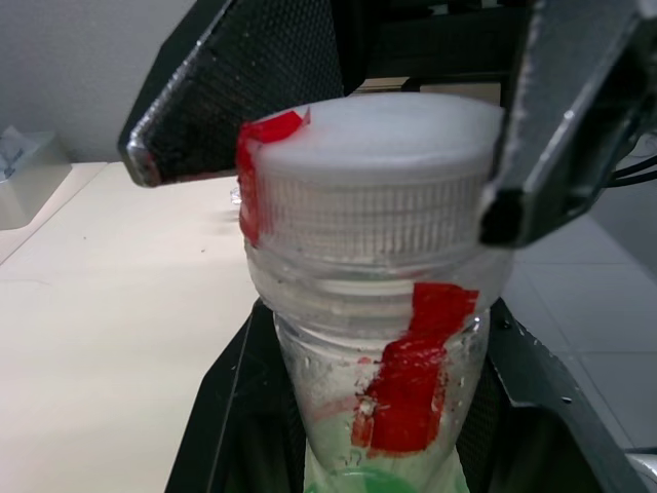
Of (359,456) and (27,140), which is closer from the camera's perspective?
(359,456)

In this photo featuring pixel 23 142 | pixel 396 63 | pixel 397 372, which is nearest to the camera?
pixel 397 372

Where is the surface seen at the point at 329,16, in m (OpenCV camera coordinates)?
(0.000, -0.043, 0.076)

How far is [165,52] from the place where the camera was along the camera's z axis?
5.8 centimetres

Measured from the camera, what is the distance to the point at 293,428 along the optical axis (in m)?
0.060

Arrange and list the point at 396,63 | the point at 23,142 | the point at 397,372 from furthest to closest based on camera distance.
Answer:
the point at 23,142, the point at 396,63, the point at 397,372

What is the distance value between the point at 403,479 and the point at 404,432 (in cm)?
1.1

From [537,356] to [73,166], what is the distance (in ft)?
2.173

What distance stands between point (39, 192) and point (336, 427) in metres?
0.540

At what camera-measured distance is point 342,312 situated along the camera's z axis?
52 millimetres

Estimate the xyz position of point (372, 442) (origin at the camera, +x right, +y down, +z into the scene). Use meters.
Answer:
(0.006, 0.028, 0.058)

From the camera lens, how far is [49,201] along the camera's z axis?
0.482 metres

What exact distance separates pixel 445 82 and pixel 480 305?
0.188 feet

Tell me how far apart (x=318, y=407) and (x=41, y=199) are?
0.538 meters

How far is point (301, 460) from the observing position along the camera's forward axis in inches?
2.51

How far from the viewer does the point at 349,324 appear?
5.2 centimetres

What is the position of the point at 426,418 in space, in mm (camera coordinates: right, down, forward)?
(14, 24, 56)

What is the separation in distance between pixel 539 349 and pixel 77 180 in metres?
0.609

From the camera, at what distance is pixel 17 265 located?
36.9 cm

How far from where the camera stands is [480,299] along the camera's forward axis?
0.053m

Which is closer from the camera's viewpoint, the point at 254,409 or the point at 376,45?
the point at 254,409

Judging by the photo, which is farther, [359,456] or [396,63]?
[396,63]

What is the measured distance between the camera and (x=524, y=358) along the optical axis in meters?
0.061
